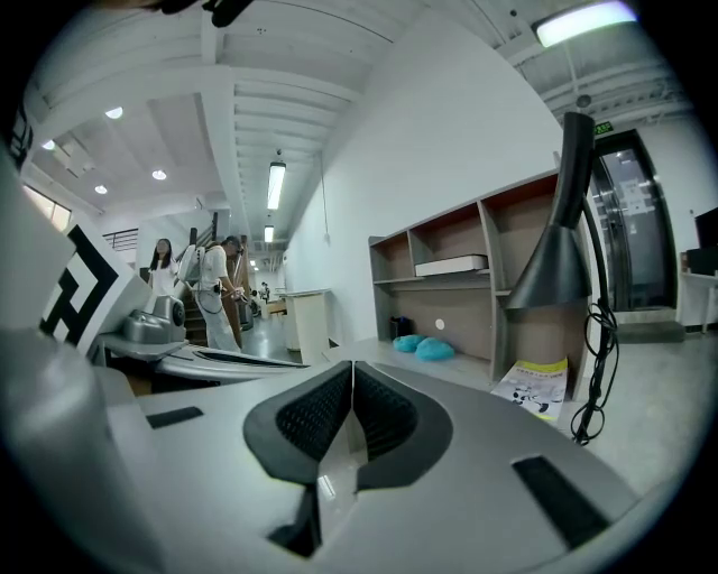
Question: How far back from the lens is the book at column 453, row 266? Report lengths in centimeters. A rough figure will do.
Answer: 47 cm from the camera.

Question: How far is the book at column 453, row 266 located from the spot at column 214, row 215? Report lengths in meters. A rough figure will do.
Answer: Looks like 6.41 m.

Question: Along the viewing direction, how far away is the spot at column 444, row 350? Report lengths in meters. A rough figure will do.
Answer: The spot at column 444, row 350 sits about 0.61 m away.

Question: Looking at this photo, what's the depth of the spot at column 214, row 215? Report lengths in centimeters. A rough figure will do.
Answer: The depth is 418 cm.

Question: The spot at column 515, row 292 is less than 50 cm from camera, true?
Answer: yes

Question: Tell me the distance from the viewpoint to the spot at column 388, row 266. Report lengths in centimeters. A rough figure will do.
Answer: The depth is 98 cm.

